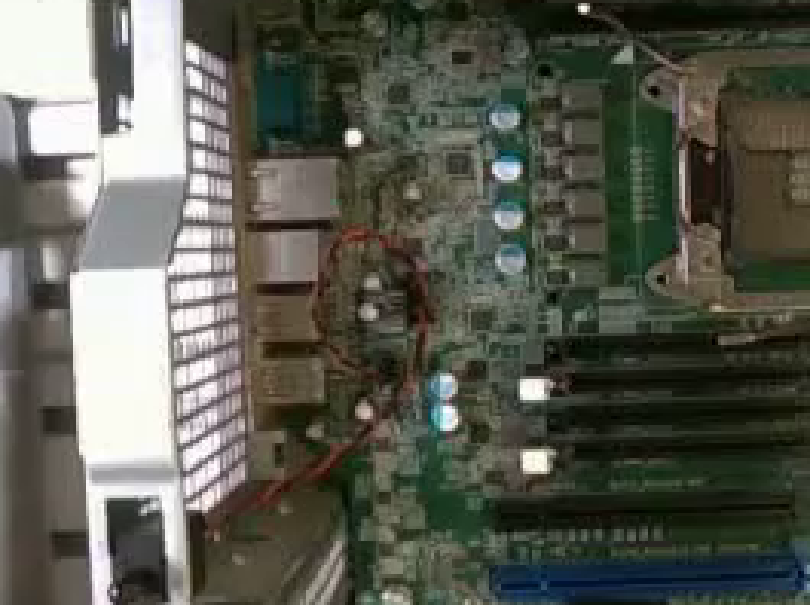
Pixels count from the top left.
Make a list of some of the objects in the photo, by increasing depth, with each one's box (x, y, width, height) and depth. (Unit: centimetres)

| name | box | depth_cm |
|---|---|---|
| blue expansion slot | [489, 553, 318, 49] | 35.7 |
| black RAM slot | [489, 489, 306, 43] | 35.9 |

